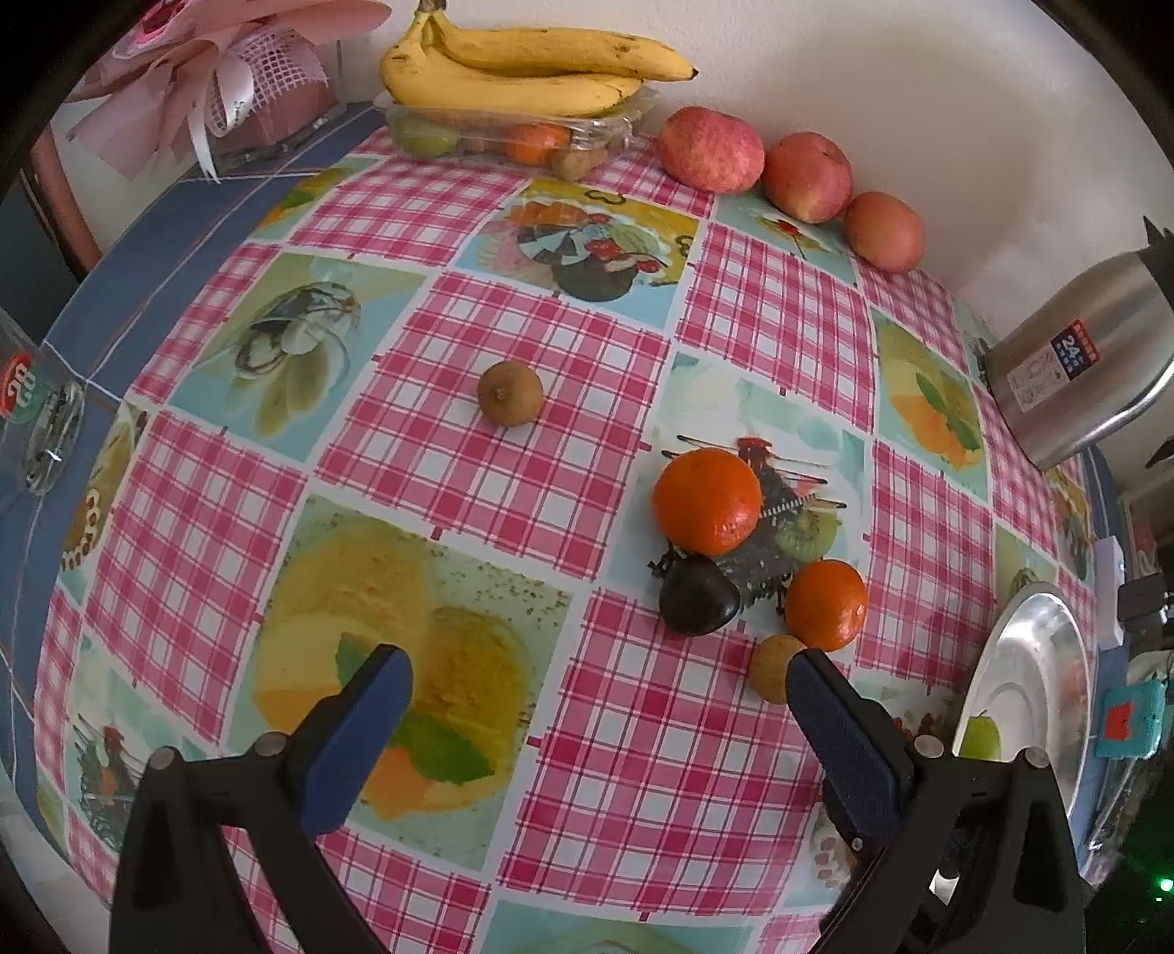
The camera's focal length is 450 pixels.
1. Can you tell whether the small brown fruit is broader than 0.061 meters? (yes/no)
No.
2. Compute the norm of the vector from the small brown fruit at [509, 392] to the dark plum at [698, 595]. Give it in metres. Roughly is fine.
Looks like 0.10 meters.
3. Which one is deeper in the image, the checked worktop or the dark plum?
It's the checked worktop.
